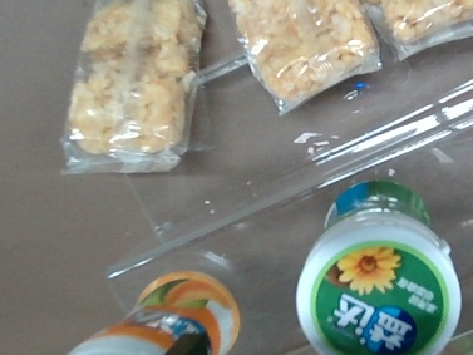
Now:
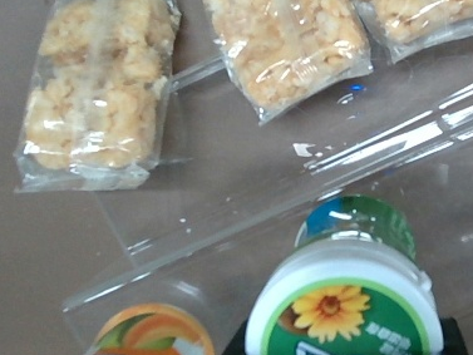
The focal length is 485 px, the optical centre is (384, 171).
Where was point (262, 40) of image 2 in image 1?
[282, 39]
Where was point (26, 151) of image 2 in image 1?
[72, 137]
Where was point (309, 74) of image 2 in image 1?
[324, 70]
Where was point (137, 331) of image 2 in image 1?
[175, 293]
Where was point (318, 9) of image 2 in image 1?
[332, 12]
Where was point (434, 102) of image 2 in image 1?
[435, 96]
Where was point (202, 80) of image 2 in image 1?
[225, 75]
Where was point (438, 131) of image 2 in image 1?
[438, 122]
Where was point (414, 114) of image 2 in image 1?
[417, 107]
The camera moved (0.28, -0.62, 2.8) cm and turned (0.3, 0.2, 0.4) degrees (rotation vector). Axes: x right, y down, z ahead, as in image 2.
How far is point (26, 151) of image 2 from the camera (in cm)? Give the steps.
In image 1: (72, 137)
Lens distortion: small
Without the rotation = (72, 137) rotated by (-0.3, -0.2, -0.4) degrees = (69, 142)
Shift in x = 69 − 26 = 43 px
Pixels from centre = 69 − 384 = -315 px
Depth = (focal length × move right − pixels from centre × move ahead) / shift = (485 × 0.28 − (-315) × 2.8) / 43 = (135.8 − (-882)) / 43 = 1017.8 / 43 = 23.7 cm
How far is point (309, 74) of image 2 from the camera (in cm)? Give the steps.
In image 1: (324, 70)
Lens distortion: small
Without the rotation = (324, 70) rotated by (-0.3, -0.2, -0.4) degrees = (322, 73)
Shift in x = 322 − 309 = 13 px
Pixels from centre = 322 − 384 = -62 px
Depth = (focal length × move right − pixels from centre × move ahead) / shift = (485 × 0.28 − (-62) × 2.8) / 13 = (135.8 − (-173.6)) / 13 = 309.4 / 13 = 23.8 cm
